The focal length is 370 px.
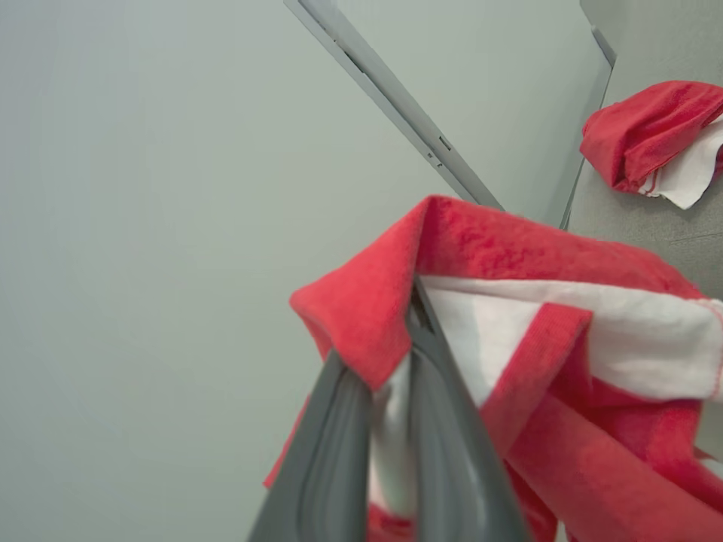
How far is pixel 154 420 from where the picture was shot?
1.383ft

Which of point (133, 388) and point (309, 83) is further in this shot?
point (309, 83)

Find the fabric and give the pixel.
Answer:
(575, 317)

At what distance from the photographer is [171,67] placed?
0.458m

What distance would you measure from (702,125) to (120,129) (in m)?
0.648

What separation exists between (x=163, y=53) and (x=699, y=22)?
83.1cm

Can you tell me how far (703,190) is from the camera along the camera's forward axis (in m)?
0.366

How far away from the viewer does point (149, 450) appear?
0.416 meters

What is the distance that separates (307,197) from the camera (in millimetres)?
557

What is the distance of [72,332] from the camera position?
0.384 metres

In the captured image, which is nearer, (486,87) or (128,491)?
(128,491)

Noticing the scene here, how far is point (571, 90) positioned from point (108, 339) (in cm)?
123.4

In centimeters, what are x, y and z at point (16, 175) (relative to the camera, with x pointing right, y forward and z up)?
(-34.8, 36.5, 9.6)

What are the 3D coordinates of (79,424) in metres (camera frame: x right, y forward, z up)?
(-0.290, 0.381, -0.158)

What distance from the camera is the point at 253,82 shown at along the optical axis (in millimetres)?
523

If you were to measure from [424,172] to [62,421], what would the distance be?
0.637 m

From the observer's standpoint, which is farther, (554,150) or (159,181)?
(554,150)

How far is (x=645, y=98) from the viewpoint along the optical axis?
396mm
